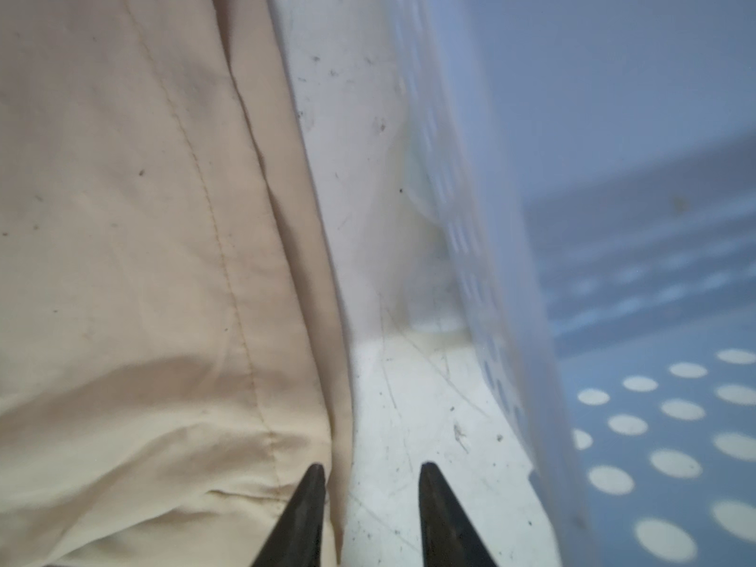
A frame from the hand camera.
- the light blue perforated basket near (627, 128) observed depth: 11.2 centimeters
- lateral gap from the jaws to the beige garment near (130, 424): 9.3 centimeters to the left
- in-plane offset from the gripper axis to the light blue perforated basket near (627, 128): 9.2 centimeters to the right; 8.7 centimeters up
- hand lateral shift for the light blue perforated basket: 9.2 centimeters to the right
